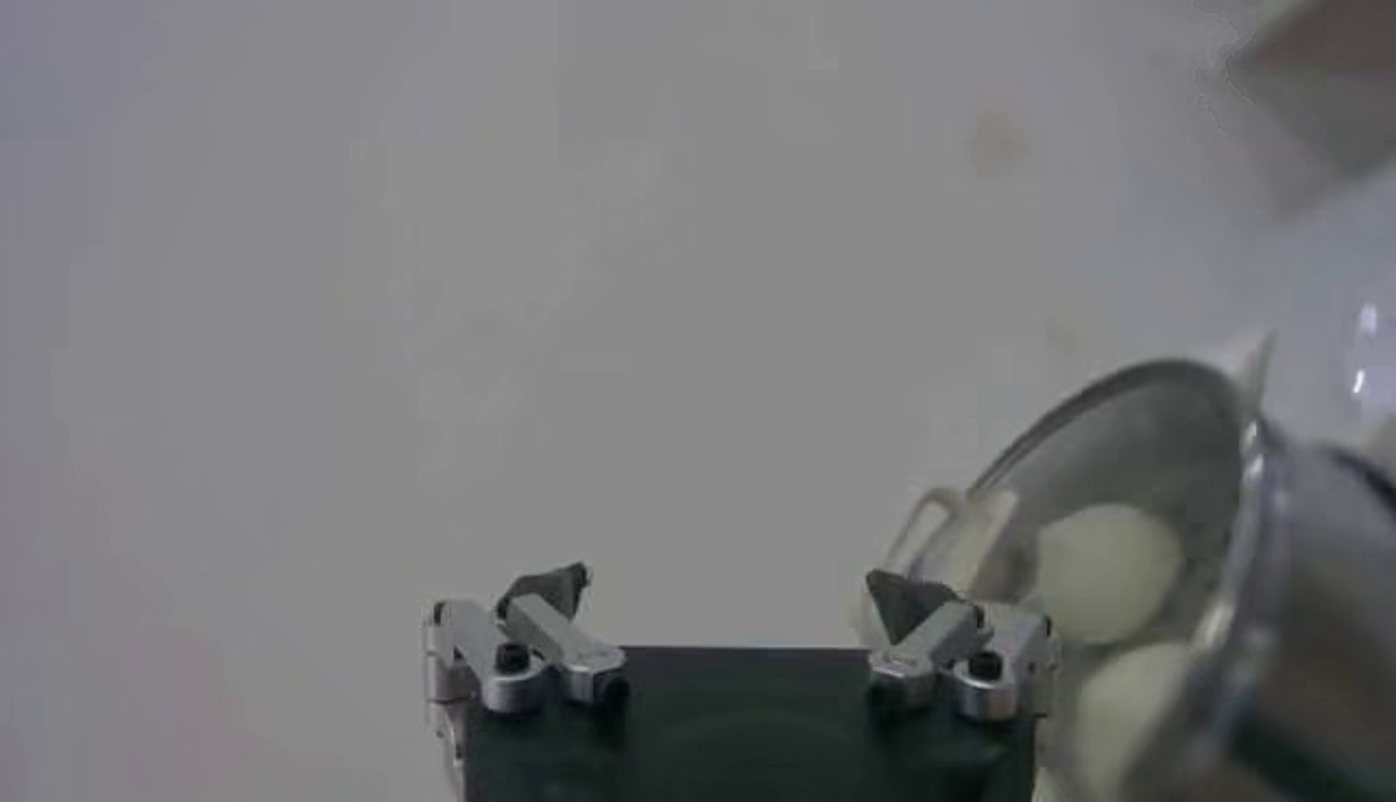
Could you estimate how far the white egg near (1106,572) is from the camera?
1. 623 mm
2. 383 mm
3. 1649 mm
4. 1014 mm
2
